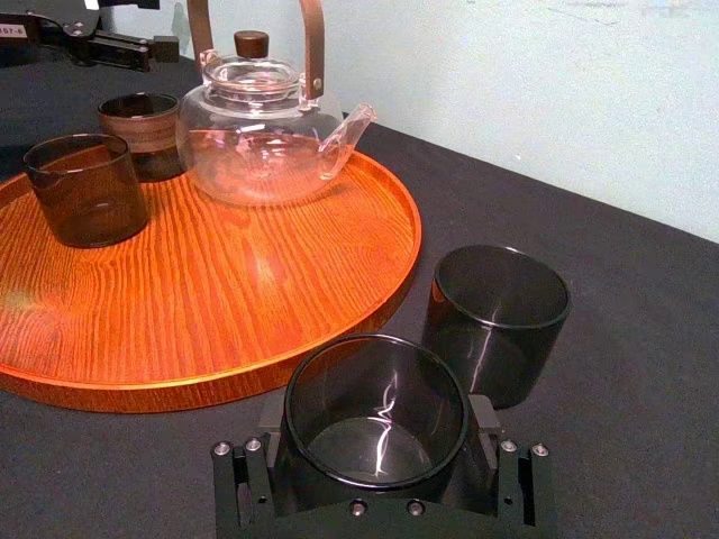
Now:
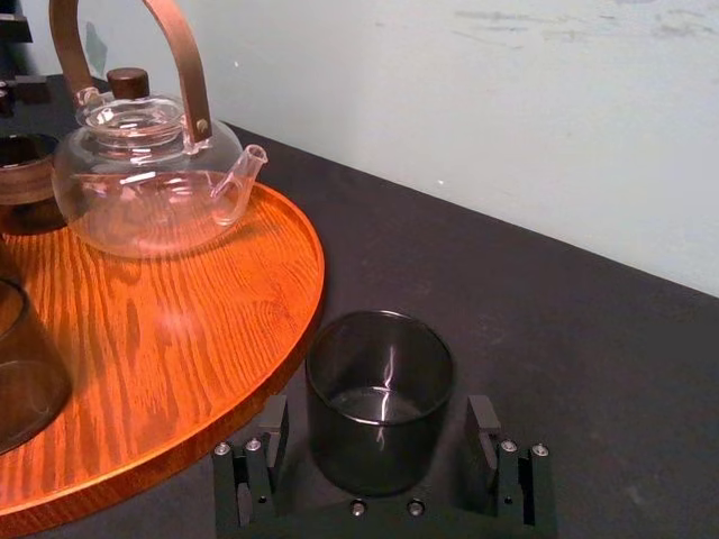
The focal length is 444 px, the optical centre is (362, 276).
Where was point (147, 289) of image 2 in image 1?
[257, 231]
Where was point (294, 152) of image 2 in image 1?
[372, 126]
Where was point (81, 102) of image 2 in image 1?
[203, 63]
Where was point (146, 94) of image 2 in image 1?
[265, 55]
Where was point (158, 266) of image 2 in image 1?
[264, 214]
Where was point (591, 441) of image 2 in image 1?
[684, 382]
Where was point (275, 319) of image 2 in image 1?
[377, 262]
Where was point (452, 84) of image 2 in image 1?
[540, 60]
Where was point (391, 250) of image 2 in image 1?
[476, 214]
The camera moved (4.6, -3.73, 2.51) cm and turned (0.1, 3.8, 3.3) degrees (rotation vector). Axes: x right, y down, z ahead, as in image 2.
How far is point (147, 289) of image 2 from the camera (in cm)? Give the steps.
In image 1: (257, 231)
Lens distortion: small
Corrected for the turn = (257, 231) rotated by (-0.1, -3.8, -3.3) degrees = (223, 238)
Shift in x = 223 - 147 = 76 px
Pixels from centre = 223 - 362 = -139 px
Depth = (focal length * move right - pixels from centre * move ahead) / shift = (444 * 4.6 - (-139) * 2.51) / 76 = (2042.4 - (-348.89)) / 76 = 2391.29 / 76 = 31.5 cm
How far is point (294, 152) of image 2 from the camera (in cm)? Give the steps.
In image 1: (372, 126)
Lens distortion: small
Corrected for the turn = (372, 126) rotated by (-0.1, -3.8, -3.3) degrees = (334, 127)
Shift in x = 334 - 294 = 40 px
Pixels from centre = 334 - 362 = -28 px
Depth = (focal length * move right - pixels from centre * move ahead) / shift = (444 * 4.6 - (-28) * 2.51) / 40 = (2042.4 - (-70.28)) / 40 = 2112.68 / 40 = 52.8 cm
